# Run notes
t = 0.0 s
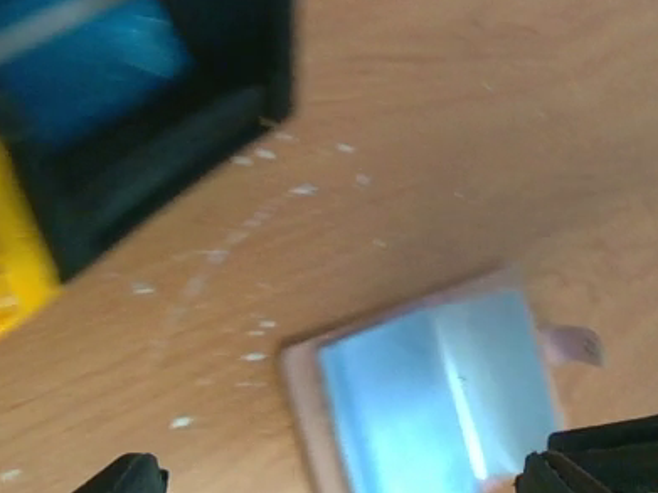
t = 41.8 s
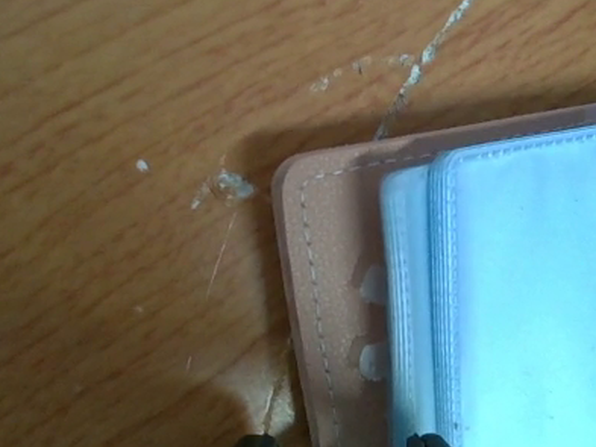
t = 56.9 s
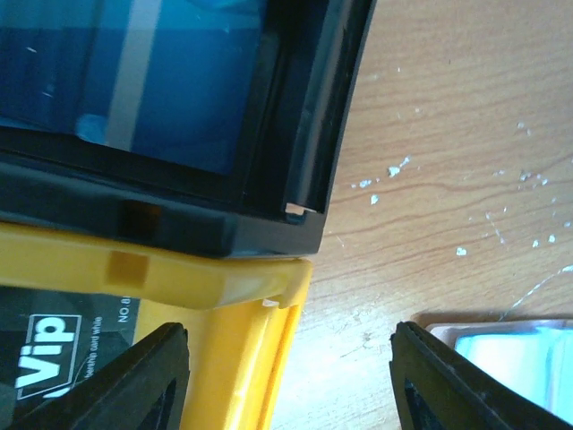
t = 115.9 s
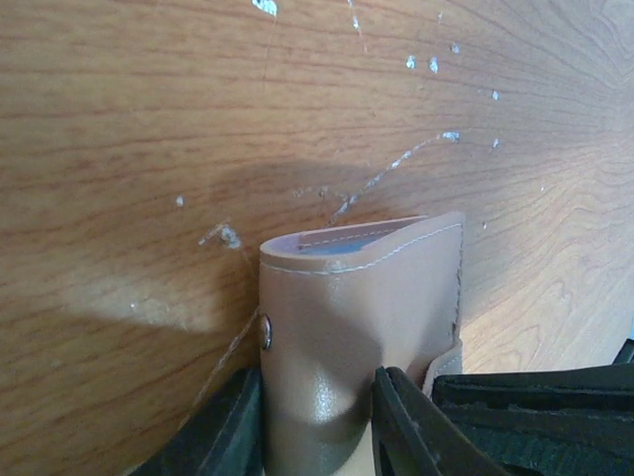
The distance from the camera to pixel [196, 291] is 3.3 inches.
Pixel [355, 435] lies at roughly 3.6 inches from the camera.
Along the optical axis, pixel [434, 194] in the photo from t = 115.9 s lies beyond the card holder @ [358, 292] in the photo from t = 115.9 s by 2.3 inches.
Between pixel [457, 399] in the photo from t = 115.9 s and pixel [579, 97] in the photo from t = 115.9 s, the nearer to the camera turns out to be pixel [457, 399] in the photo from t = 115.9 s.
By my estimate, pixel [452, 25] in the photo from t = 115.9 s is 5.2 inches from the camera.
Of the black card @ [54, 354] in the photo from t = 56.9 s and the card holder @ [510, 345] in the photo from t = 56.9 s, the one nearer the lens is the black card.
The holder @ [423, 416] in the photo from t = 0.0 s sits 12.2 inches from the camera.
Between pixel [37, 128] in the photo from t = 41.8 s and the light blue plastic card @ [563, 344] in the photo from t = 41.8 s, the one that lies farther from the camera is the light blue plastic card @ [563, 344] in the photo from t = 41.8 s.
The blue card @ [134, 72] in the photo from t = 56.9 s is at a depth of 5.0 inches.
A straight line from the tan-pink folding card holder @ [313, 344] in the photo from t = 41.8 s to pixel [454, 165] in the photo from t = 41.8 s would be 1.4 inches long.
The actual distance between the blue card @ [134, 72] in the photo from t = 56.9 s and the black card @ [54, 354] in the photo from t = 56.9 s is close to 4.1 inches.
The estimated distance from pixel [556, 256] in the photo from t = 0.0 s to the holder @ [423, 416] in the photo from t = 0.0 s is 5.8 inches.
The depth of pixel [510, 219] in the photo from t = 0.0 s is 15.1 inches.
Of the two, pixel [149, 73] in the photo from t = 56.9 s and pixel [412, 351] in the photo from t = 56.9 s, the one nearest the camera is pixel [412, 351] in the photo from t = 56.9 s.
